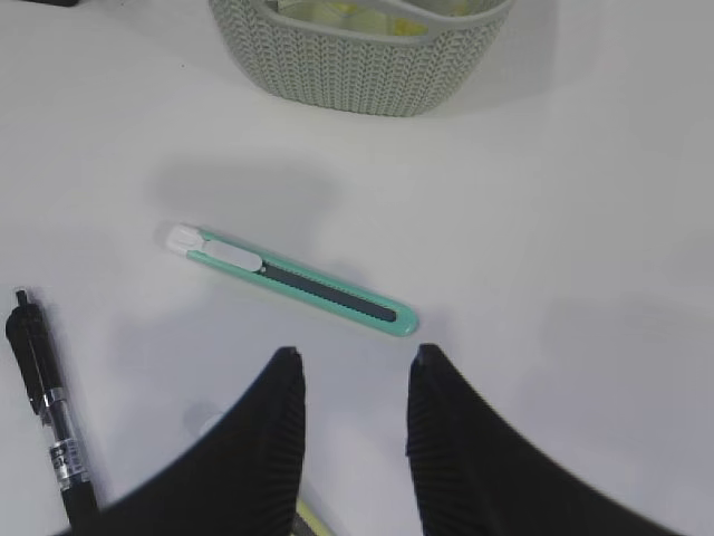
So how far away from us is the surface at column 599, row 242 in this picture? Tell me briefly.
Around 29.3 cm.
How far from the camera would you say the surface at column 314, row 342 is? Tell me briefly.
The depth is 26.6 cm.
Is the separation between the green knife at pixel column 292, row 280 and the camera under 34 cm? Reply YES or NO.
YES
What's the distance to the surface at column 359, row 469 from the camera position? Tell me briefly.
24.6 cm.
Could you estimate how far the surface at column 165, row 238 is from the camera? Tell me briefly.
28.1 cm from the camera.
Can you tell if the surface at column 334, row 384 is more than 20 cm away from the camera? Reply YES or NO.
YES
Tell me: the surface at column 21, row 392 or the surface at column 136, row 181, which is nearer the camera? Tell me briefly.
That would be the surface at column 21, row 392.
